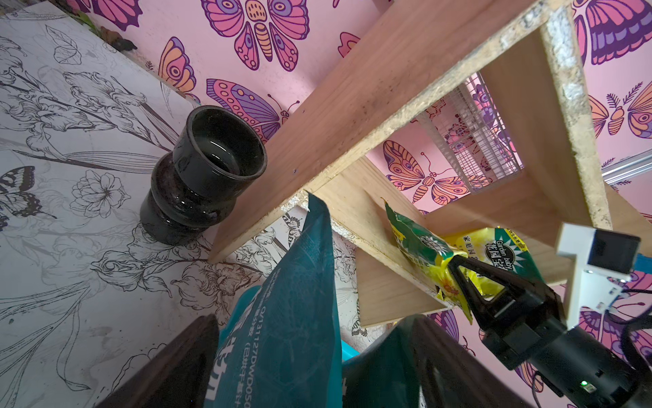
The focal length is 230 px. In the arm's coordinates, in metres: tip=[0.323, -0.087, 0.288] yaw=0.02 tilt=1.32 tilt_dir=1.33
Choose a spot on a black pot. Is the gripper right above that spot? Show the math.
Black pot: at (216, 146)
Where the gripper would land: (132, 386)
Gap right in the image ≈ -0.043 m (measured parallel to the ground, though from here the point appears right of the landing spot)
Gap up in the image ≈ 0.216 m
Image right, in the arm's axes = (cos(yaw), sin(yaw)) = (cos(0.02), sin(0.02)) = (1.000, 0.020)
Image up, in the arm's axes = (-sin(yaw), cos(yaw)) = (-0.020, 1.000)
Move = gap right × image right + gap up × image up = -0.043 × (1.000, 0.020) + 0.216 × (-0.020, 1.000) = (-0.047, 0.215) m
Target = tip + move = (0.323, -0.087) + (-0.047, 0.215) = (0.276, 0.128) m
Distance to move = √((-0.047)² + 0.215²) = 0.220 m
Lined up (within 0.02 m)? 0.220 ≥ 0.02, so no
